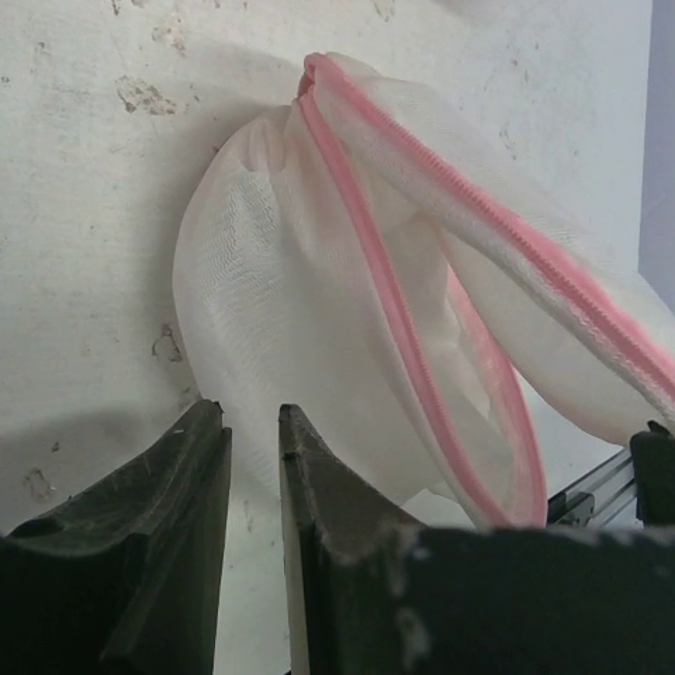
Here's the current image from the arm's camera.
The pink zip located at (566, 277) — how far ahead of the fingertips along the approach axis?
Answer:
around 18 millimetres
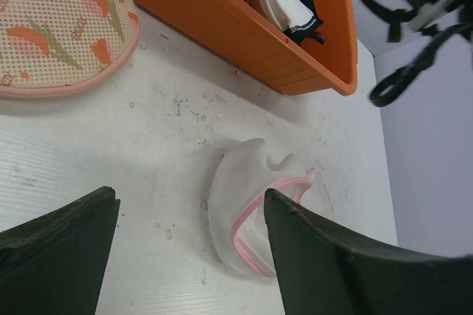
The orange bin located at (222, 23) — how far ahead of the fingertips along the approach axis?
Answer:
around 249 millimetres
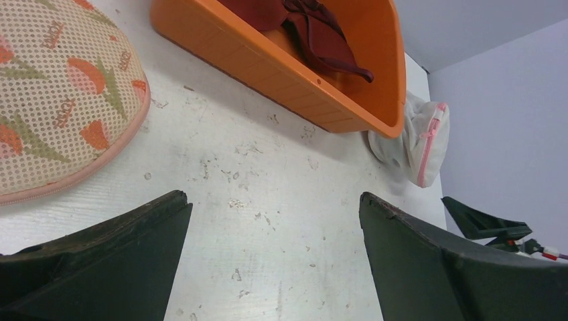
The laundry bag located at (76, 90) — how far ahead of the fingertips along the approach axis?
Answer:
around 86 millimetres
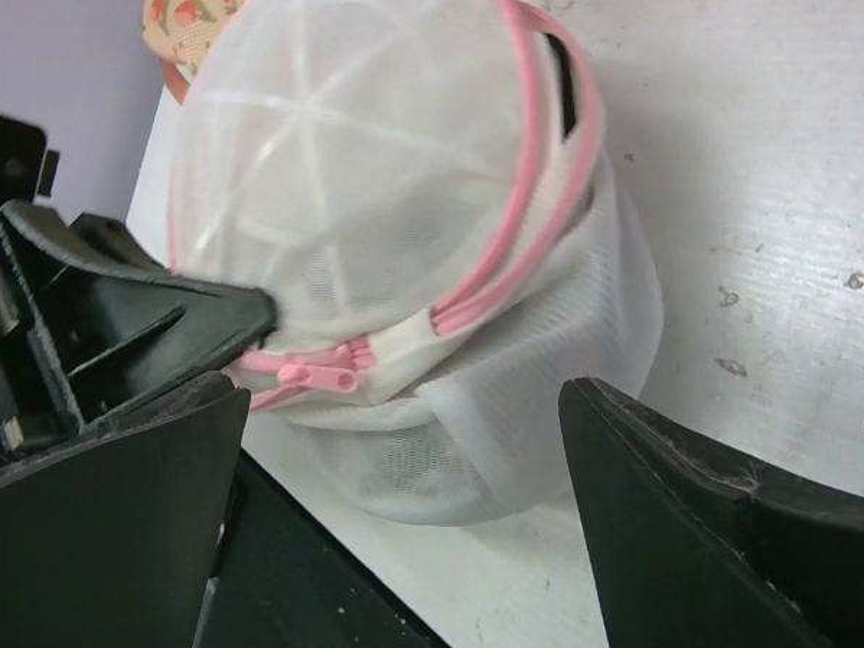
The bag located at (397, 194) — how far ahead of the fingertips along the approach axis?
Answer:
around 64 millimetres
